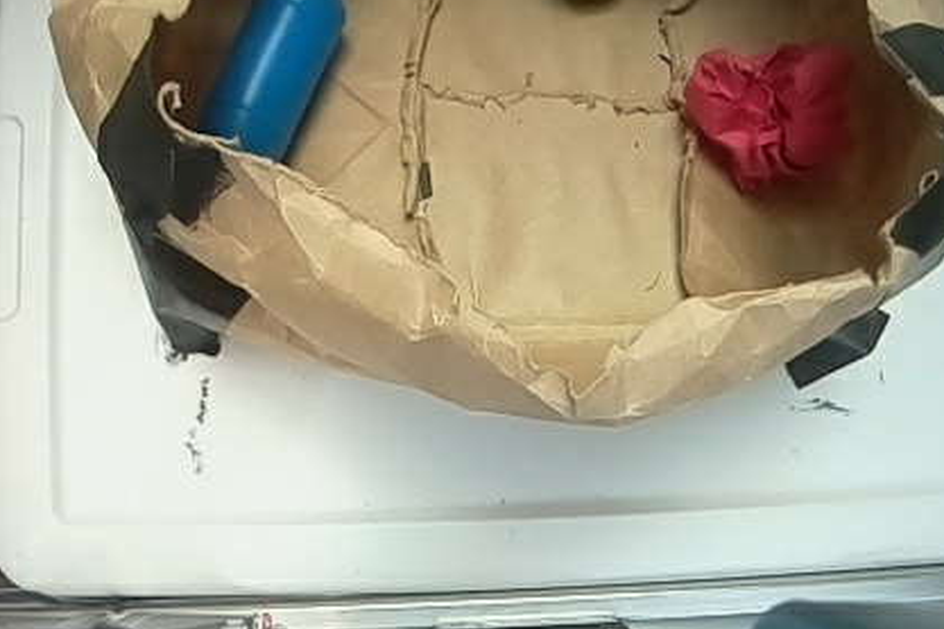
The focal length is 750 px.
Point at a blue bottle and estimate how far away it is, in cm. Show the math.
Location: (295, 23)
Opposite edges: (236, 43), (320, 82)
Span in pixels = sqrt((320 - 236)^2 + (82 - 43)^2) = 93 px
True span ≈ 3.2 cm
Depth = focal length * true span / span in pixels = 750 * 3.2 / 93 = 25.8 cm
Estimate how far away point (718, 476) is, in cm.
28.0
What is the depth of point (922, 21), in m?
0.171
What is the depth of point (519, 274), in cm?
28.6
